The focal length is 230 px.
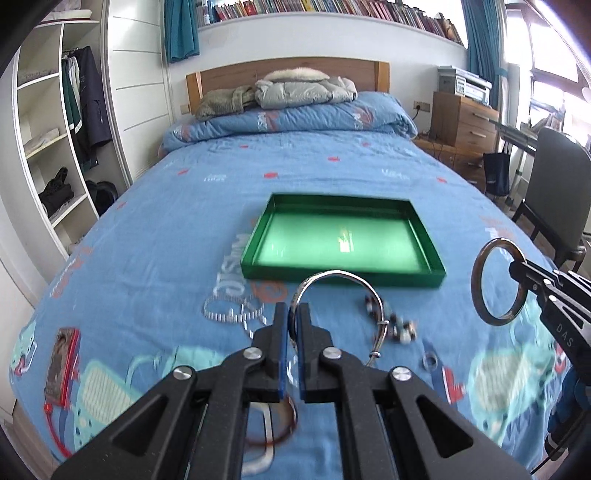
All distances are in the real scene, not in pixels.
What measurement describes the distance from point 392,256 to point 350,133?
99.6cm

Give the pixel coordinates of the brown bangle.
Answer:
(476, 291)

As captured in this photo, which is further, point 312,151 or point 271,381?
point 312,151

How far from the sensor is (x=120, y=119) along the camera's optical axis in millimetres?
913

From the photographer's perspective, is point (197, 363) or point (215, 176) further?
point (215, 176)

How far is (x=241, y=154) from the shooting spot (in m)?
0.833

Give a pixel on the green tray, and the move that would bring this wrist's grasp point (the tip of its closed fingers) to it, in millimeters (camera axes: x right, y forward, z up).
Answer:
(258,236), offset (-58, 249, 56)

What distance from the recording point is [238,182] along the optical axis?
60.9 cm

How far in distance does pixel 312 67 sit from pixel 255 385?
1.805 metres

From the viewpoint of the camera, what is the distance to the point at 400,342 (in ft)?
0.761

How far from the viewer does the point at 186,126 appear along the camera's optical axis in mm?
1103

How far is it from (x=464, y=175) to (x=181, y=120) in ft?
7.013

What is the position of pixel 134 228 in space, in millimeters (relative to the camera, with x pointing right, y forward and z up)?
(-407, 481, 54)

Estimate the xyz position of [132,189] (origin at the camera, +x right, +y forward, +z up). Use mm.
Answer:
(-645, 727, 239)

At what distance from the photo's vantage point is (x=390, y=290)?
0.295m

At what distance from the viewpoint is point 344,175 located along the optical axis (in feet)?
2.001

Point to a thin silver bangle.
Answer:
[334,275]

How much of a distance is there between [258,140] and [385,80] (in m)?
1.169

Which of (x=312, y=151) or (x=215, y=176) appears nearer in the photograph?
(x=215, y=176)

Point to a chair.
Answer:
(554, 195)

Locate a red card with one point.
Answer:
(62, 363)

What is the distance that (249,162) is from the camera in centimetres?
74.6
